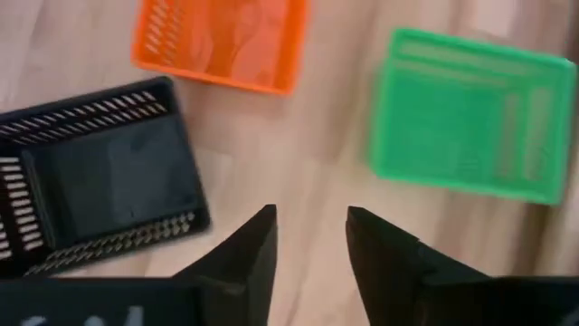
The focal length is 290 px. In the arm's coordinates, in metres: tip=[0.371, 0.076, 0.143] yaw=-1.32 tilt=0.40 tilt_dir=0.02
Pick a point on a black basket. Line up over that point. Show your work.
Black basket: pixel (90, 172)
Spot straight below the gripper: (283, 191)
Offset right in the image ≈ -0.161 m
Offset up in the image ≈ 0.015 m
Image right, in the arm's axes = (cos(yaw), sin(yaw)) = (cos(-1.32), sin(-1.32)) = (0.248, -0.969)
Image up, in the arm's axes = (-sin(yaw), cos(yaw)) = (0.969, 0.248)
Move = offset right · image right + offset up · image up = -0.161 · (0.248, -0.969) + 0.015 · (0.969, 0.248) = (-0.025, 0.160) m
Goal = tip + move = (0.371, 0.076) + (-0.025, 0.160) = (0.346, 0.236) m
Distance to move = √((-0.025)² + 0.160²) = 0.162 m
Lined up before the move (within 0.02 m)? 0.162 ≥ 0.02, so no
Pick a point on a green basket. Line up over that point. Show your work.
Green basket: pixel (470, 113)
Spot straight below the gripper: (283, 191)
Offset right in the image ≈ 0.180 m
Offset up in the image ≈ 0.076 m
Image right, in the arm's axes = (cos(yaw), sin(yaw)) = (cos(-1.32), sin(-1.32)) = (0.248, -0.969)
Image up, in the arm's axes = (-sin(yaw), cos(yaw)) = (0.969, 0.248)
Move = offset right · image right + offset up · image up = 0.180 · (0.248, -0.969) + 0.076 · (0.969, 0.248) = (0.118, -0.156) m
Goal = tip + move = (0.371, 0.076) + (0.118, -0.156) = (0.489, -0.080) m
Distance to move = √(0.118² + (-0.156)²) = 0.196 m
Lined up before the move (within 0.02 m)? 0.196 ≥ 0.02, so no
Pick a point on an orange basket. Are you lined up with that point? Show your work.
Orange basket: pixel (222, 41)
Spot straight below the gripper: (283, 191)
Offset right in the image ≈ -0.056 m
Offset up in the image ≈ 0.130 m
Image right, in the arm's axes = (cos(yaw), sin(yaw)) = (cos(-1.32), sin(-1.32)) = (0.248, -0.969)
Image up, in the arm's axes = (-sin(yaw), cos(yaw)) = (0.969, 0.248)
Move = offset right · image right + offset up · image up = -0.056 · (0.248, -0.969) + 0.130 · (0.969, 0.248) = (0.112, 0.087) m
Goal = tip + move = (0.371, 0.076) + (0.112, 0.087) = (0.483, 0.163) m
Distance to move = √(0.112² + 0.087²) = 0.142 m
Lined up (within 0.02 m)? 0.142 ≥ 0.02, so no
